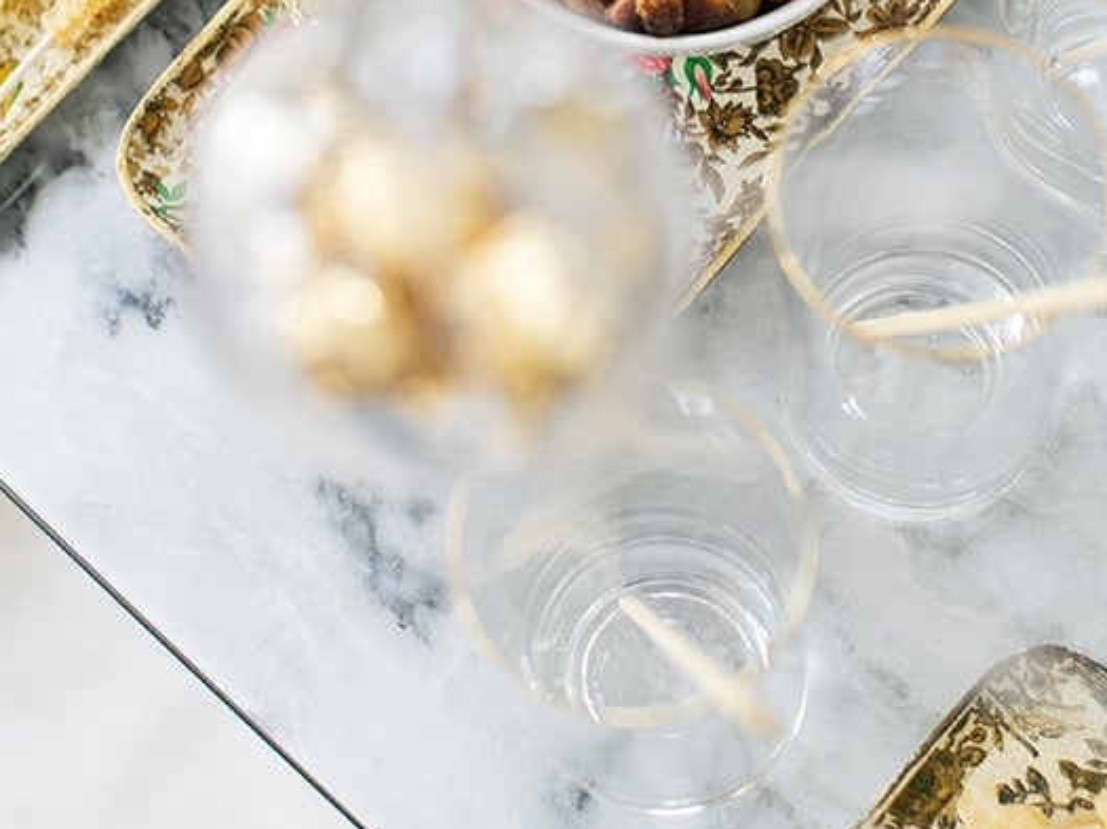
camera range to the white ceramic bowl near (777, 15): 80.6 cm
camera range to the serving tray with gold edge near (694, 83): 85.1 cm
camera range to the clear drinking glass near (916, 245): 80.3 cm
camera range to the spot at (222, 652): 81.9 cm
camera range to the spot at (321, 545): 82.6 cm
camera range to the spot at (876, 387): 80.1 cm
